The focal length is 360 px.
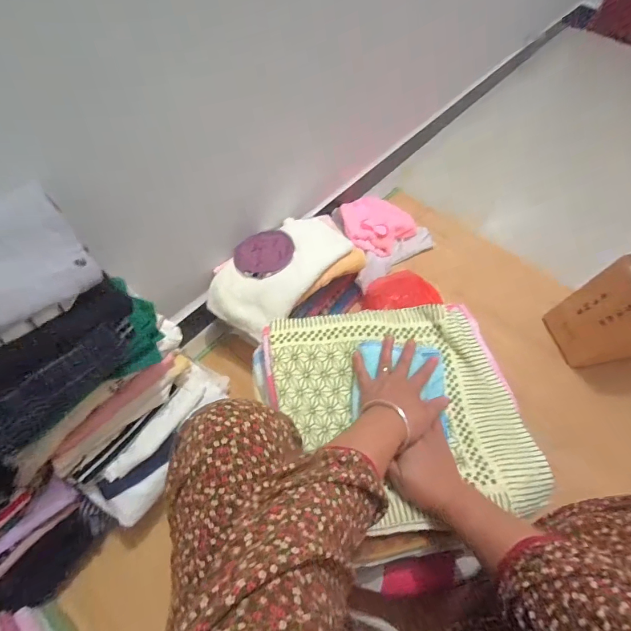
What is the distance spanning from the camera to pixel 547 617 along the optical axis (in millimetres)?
316

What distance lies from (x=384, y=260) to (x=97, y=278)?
30.97 inches

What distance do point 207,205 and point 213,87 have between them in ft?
0.808

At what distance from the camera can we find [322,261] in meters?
0.815

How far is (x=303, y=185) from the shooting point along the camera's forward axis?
1.019 meters

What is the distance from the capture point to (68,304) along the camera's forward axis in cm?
43.0

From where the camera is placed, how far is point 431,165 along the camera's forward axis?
1.186 m

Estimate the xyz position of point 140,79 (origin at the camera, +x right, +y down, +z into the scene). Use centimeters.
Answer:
(-34.8, -46.9, 71.6)

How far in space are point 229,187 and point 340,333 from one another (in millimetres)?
500

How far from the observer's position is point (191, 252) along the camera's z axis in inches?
33.36

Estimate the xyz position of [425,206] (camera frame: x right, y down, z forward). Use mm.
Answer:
(371, -371, 1248)

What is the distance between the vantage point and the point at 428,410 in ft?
1.643

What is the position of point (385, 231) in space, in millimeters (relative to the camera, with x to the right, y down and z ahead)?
(201, -240, 1053)

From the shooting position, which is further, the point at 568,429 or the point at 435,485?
the point at 568,429

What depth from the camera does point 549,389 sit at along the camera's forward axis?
3.969 ft

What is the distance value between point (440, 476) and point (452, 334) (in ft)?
0.744

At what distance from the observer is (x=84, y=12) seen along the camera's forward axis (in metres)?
0.630

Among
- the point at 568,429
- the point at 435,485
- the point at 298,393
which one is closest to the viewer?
the point at 435,485

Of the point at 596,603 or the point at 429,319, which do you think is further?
the point at 429,319

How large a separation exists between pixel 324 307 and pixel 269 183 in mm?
342

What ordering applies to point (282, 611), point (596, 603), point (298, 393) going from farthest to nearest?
point (298, 393) → point (596, 603) → point (282, 611)

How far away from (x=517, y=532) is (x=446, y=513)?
0.233 ft

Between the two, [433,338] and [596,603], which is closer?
[596,603]
